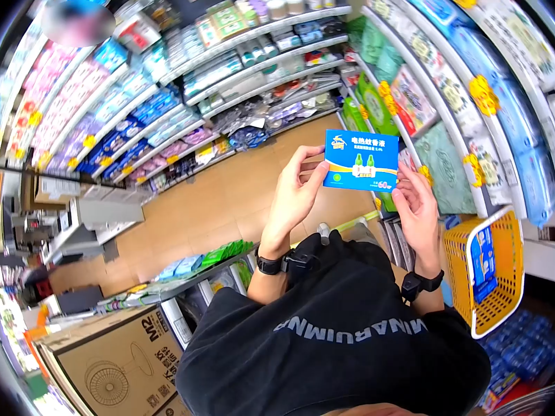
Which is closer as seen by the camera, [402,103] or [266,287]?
[266,287]

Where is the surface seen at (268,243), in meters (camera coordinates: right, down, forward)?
(-0.015, 0.056, 0.340)

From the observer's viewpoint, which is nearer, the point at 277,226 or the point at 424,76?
the point at 277,226

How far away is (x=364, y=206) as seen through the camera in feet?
5.04

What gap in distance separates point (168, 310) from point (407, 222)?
0.52 metres

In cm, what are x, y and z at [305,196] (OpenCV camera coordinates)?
(4.1, -1.7, 31.6)

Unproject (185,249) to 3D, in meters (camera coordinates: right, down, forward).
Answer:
(-0.841, 0.378, 1.818)

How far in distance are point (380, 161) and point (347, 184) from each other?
0.07 m

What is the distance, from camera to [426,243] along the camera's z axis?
10.96 inches

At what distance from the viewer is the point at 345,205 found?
1504mm

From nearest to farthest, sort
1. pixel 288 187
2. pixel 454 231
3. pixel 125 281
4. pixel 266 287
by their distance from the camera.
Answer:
pixel 288 187, pixel 266 287, pixel 454 231, pixel 125 281

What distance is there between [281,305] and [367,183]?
0.841ft

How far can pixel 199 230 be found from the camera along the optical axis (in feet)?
5.73

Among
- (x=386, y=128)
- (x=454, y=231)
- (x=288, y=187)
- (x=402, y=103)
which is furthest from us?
(x=386, y=128)

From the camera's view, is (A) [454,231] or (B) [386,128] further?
(B) [386,128]

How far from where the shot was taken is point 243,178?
1.65m

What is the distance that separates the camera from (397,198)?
31.0cm

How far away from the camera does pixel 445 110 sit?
0.45 meters

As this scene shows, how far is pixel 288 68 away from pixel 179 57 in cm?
55.8

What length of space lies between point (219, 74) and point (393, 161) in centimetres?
88.0

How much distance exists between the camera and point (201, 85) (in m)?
0.85

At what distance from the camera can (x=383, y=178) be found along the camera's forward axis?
1.076 ft

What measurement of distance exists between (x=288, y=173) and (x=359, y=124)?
3.678 ft
